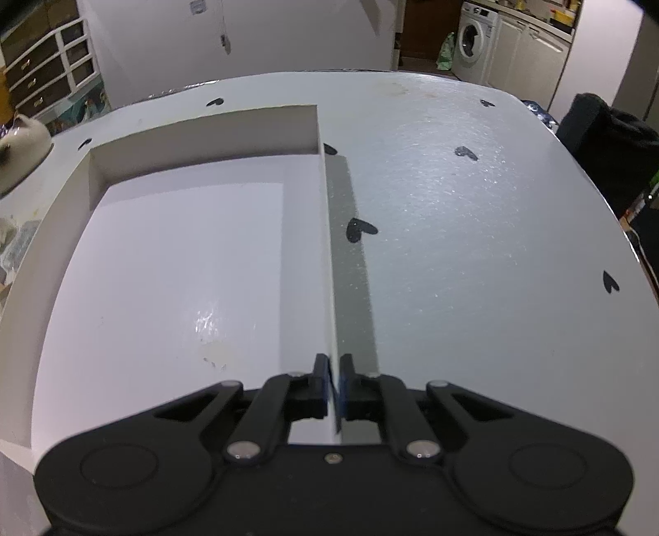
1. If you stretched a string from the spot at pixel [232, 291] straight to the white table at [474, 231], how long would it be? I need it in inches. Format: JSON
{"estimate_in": 7.6}
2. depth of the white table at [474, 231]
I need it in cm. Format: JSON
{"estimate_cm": 23.3}
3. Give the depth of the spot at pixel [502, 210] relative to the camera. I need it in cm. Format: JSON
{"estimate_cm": 24.8}
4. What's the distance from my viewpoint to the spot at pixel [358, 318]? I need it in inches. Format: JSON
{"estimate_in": 7.6}
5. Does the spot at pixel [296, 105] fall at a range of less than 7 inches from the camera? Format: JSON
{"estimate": false}
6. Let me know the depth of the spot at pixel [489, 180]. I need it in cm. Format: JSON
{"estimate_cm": 27.2}
